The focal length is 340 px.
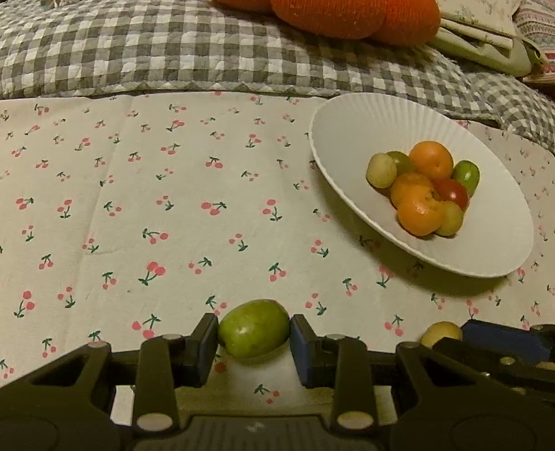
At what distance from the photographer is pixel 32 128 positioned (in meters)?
0.271

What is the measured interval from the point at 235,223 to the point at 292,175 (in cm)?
6.8

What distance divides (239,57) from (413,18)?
8.68 inches

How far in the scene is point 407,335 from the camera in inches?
7.87

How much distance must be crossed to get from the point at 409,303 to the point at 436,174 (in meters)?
0.121

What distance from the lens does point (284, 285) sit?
208 mm

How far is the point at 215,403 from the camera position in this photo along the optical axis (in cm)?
15.7

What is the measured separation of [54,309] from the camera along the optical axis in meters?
0.168

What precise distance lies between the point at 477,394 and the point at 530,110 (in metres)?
0.593

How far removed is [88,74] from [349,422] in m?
0.374

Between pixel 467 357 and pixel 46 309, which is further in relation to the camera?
pixel 46 309

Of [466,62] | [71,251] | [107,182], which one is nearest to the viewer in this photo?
[71,251]

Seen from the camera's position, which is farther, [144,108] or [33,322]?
[144,108]

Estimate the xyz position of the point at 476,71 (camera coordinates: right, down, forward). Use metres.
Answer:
(0.388, -0.300, 0.527)

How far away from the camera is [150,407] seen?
62 millimetres

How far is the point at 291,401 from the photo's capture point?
6.45 inches

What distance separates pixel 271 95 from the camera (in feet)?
1.138

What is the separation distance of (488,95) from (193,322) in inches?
23.26

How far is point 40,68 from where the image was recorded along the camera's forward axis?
10.94 inches

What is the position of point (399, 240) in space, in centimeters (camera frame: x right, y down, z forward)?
(7.2, 0.8, 19.2)

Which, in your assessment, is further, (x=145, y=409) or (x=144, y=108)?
(x=144, y=108)

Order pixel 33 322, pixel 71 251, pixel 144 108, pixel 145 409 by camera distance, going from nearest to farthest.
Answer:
pixel 145 409 < pixel 33 322 < pixel 71 251 < pixel 144 108

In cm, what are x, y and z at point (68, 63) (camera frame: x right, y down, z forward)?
(-22.1, -17.9, 28.6)
